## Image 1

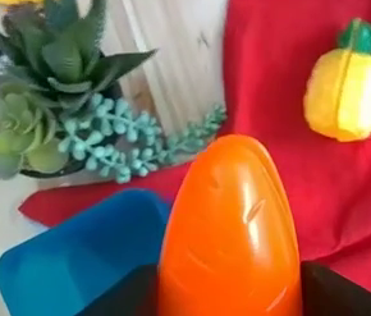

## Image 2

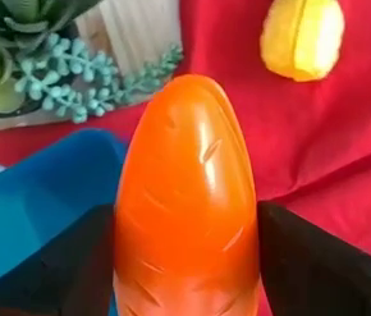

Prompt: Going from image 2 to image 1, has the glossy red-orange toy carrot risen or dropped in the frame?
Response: Dropped

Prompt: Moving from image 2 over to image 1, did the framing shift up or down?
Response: Up

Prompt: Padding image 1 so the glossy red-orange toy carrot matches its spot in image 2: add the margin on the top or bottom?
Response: Bottom

